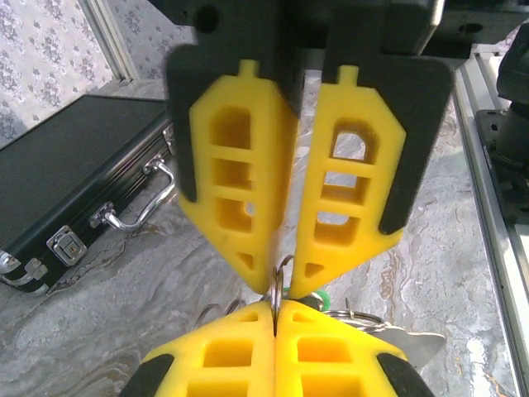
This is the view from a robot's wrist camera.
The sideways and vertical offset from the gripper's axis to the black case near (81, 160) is 22.8 cm to the left and 5.3 cm down.
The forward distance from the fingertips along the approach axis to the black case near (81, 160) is 29.5 cm.
